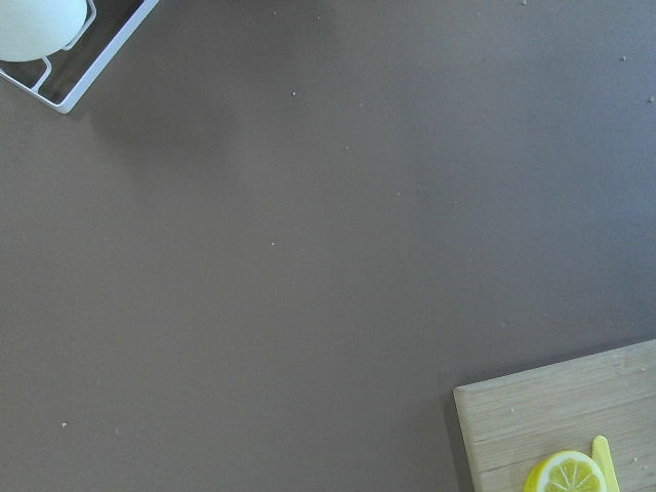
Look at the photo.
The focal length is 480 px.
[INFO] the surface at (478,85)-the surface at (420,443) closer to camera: surface at (420,443)
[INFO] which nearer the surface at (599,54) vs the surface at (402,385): surface at (402,385)
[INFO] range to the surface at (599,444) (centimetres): 38.2
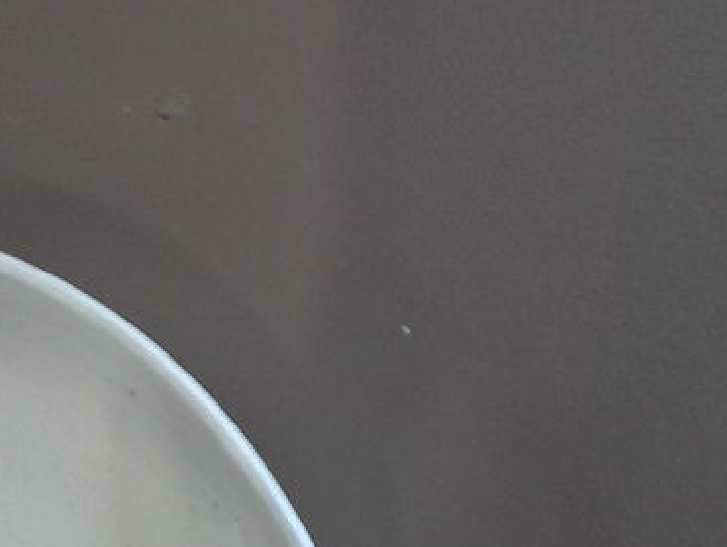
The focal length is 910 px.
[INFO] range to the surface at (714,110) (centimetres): 15.5
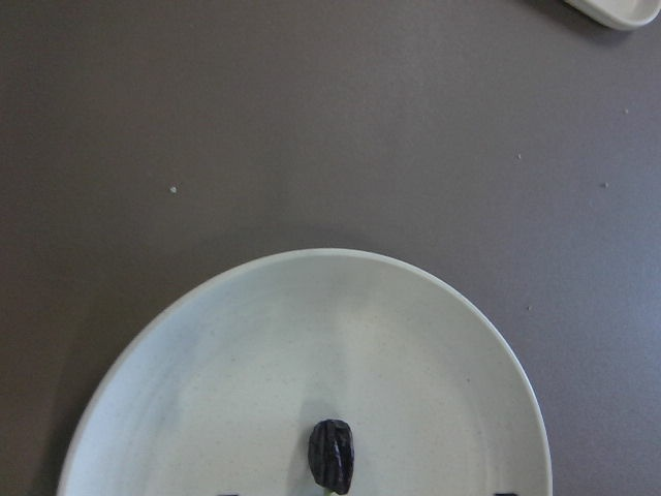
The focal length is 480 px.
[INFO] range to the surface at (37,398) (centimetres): 19.5
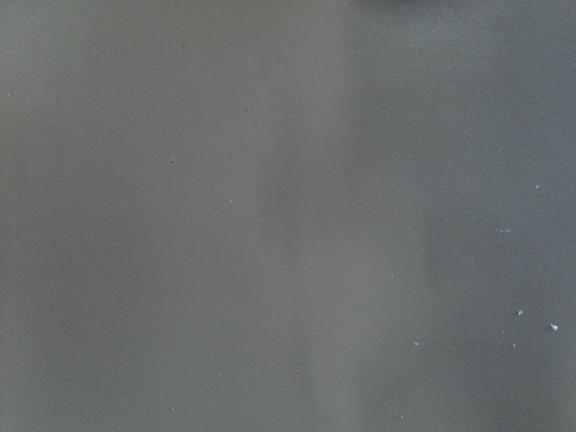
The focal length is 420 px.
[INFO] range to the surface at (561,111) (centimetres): 24.6
